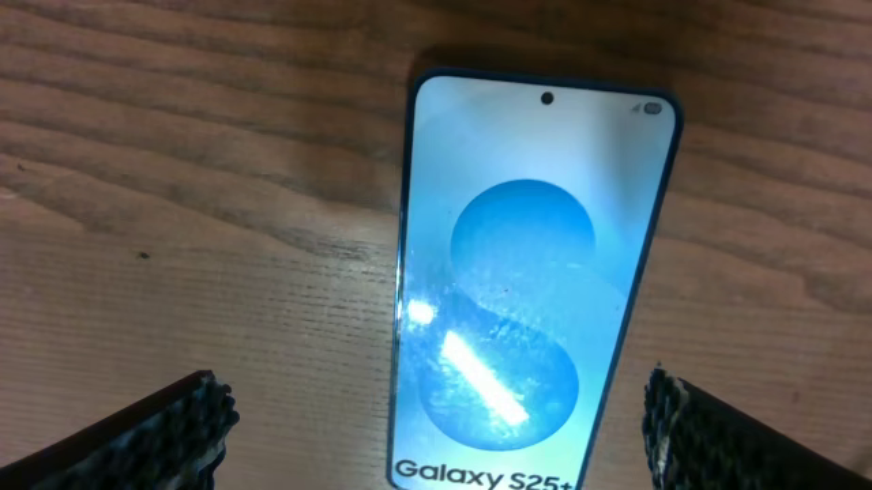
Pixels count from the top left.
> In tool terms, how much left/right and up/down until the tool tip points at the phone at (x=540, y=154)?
right: 0.029 m / up: 0.041 m
